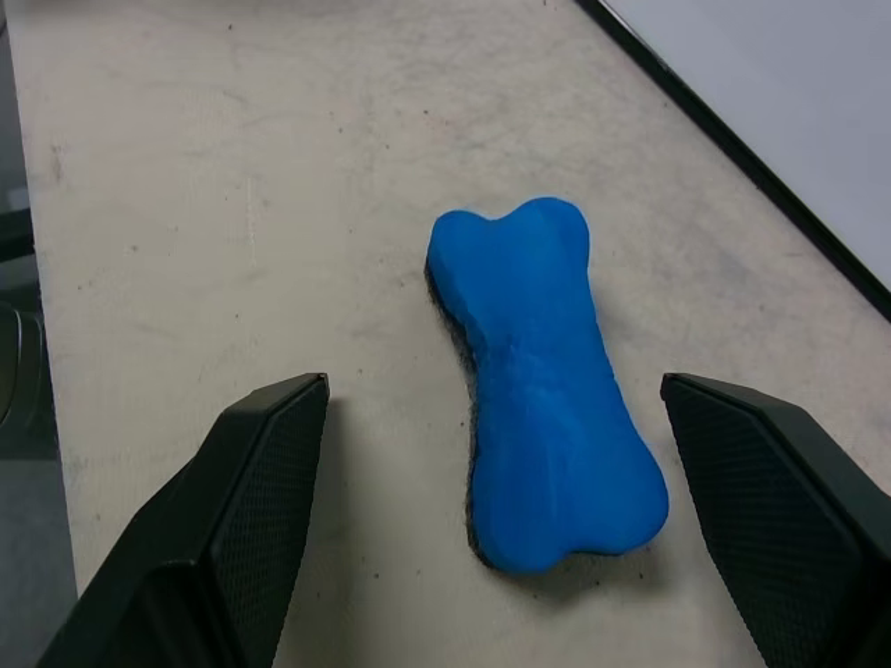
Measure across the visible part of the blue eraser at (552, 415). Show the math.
Real size ≈ 7.0 cm
Edge pixels: (518, 208), (575, 551)
Size in pixels = sqrt((575 - 518)^2 + (551 - 208)^2) = 348 px
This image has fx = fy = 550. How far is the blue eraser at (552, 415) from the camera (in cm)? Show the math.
Depth = focal length * real size / size in pixels = 550 * 7.0 / 348 = 11.1 cm
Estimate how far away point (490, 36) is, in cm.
17.3
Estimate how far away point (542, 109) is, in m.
0.16
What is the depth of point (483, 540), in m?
0.10
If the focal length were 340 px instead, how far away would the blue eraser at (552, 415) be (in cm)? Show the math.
Depth = focal length * real size / size in pixels = 340 * 7.0 / 348 = 6.8 cm
